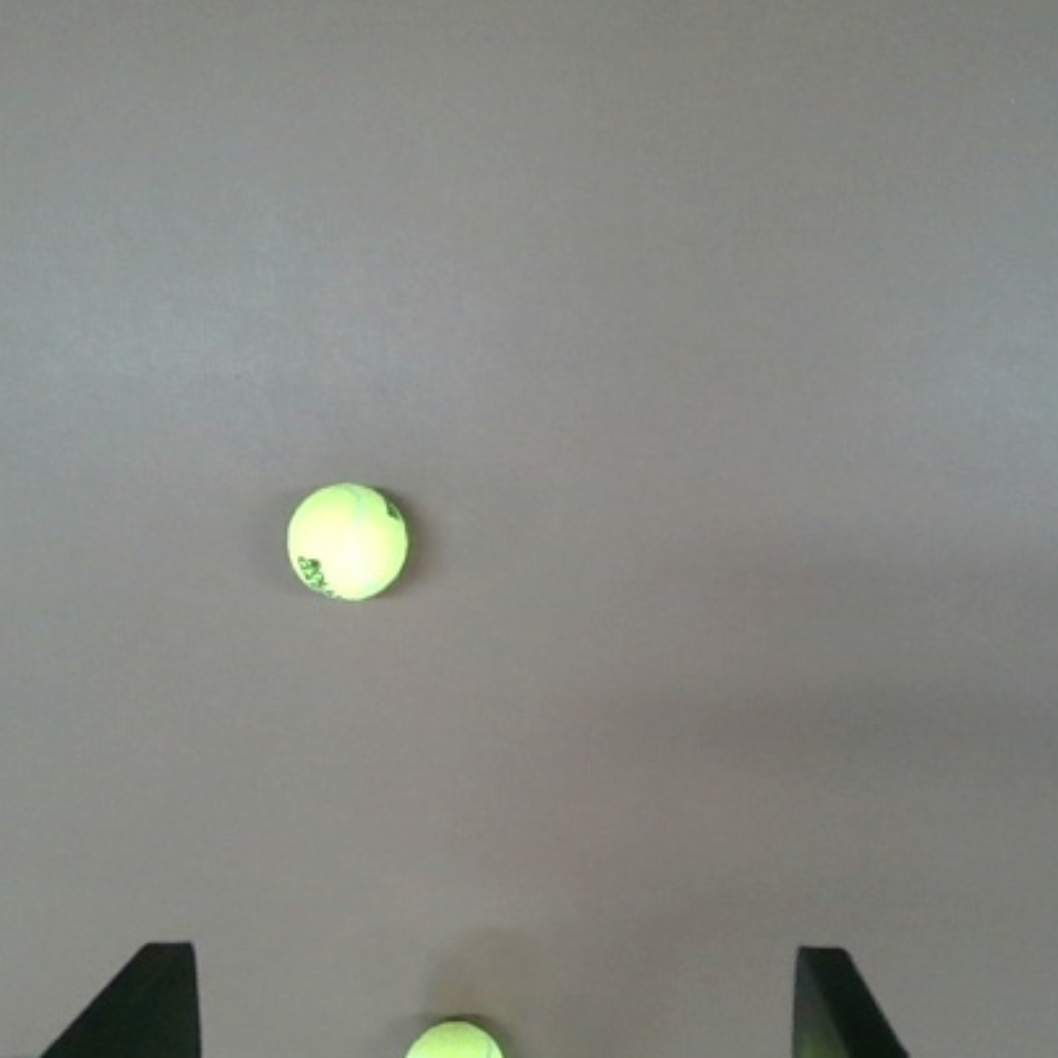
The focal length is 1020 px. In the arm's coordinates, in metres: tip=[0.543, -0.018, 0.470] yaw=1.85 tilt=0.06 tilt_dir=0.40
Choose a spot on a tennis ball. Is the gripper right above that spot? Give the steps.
Tennis ball: pixel (346, 526)
Where the gripper would land: (538, 613)
Offset right in the image ~ -0.106 m
Offset up in the image ~ 0.059 m
Image right, in the arm's axes = (cos(yaw), sin(yaw)) = (cos(1.85), sin(1.85)) = (-0.276, 0.961)
Image up, in the arm's axes = (-sin(yaw), cos(yaw)) = (-0.961, -0.276)
Move = offset right * image right + offset up * image up = -0.106 * (-0.276, 0.961) + 0.059 * (-0.961, -0.276) = (-0.027, -0.118) m
New position = tip + move = (0.543, -0.018) + (-0.027, -0.118) = (0.516, -0.136) m
Distance to move = sqrt((-0.027)**2 + (-0.118)**2) = 0.121 m
Lined up (within 0.02 m)? 0.121 >= 0.02, so no
